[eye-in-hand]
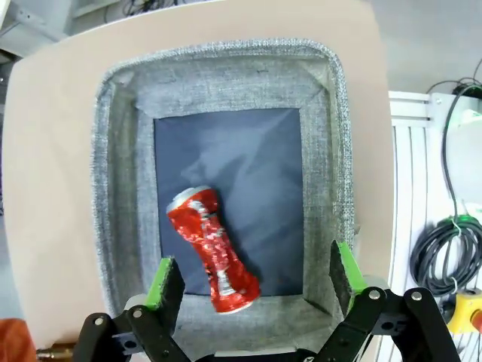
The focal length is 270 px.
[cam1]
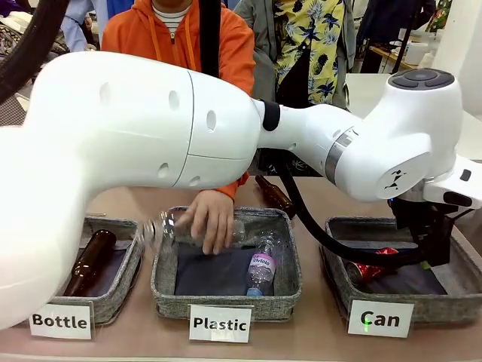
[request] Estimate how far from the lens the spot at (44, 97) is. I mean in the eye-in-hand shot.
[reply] 33.0 centimeters
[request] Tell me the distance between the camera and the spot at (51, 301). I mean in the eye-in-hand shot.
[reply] 34.0 centimeters
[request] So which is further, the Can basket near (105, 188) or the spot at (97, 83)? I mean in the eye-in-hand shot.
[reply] the spot at (97, 83)
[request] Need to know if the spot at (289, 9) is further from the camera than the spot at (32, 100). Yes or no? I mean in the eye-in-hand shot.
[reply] no
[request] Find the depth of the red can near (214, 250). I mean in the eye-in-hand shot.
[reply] 24.8 centimeters
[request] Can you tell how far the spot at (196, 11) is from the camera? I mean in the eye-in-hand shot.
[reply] 29.3 centimeters
